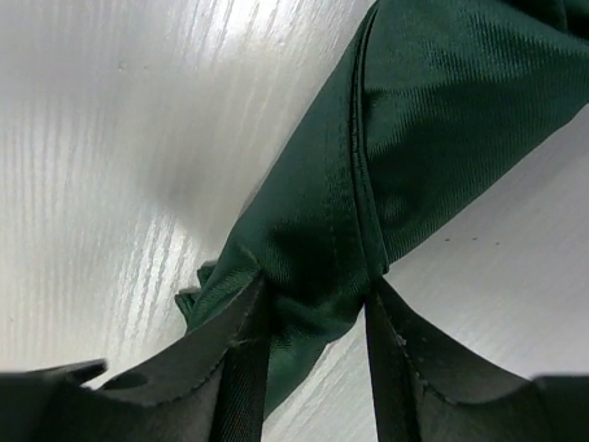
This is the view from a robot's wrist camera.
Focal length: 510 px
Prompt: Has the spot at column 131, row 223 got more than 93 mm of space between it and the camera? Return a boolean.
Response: true

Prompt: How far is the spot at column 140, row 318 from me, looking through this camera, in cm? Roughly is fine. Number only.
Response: 22

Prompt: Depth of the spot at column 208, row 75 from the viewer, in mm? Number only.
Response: 144

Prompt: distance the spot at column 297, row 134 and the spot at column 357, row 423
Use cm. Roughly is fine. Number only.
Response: 13

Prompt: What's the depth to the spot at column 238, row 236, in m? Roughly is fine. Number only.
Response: 0.15

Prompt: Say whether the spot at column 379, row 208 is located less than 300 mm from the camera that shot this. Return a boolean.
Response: true

